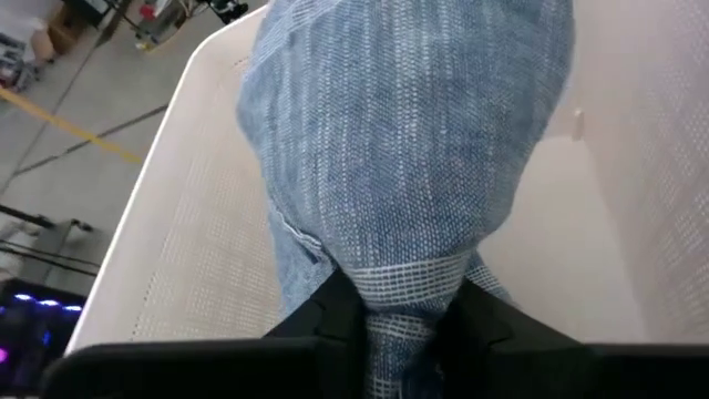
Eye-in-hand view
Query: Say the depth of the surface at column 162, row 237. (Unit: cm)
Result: ~22.6 centimetres.
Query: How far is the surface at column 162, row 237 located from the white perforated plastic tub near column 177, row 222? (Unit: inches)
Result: ~0.6 inches.
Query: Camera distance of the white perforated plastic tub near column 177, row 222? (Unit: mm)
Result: ~238 millimetres.
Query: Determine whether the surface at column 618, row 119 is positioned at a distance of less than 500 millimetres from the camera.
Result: Yes.
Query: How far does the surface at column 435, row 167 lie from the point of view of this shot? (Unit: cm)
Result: ~7.2 centimetres.
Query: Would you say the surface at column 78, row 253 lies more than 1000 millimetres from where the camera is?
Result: Yes.
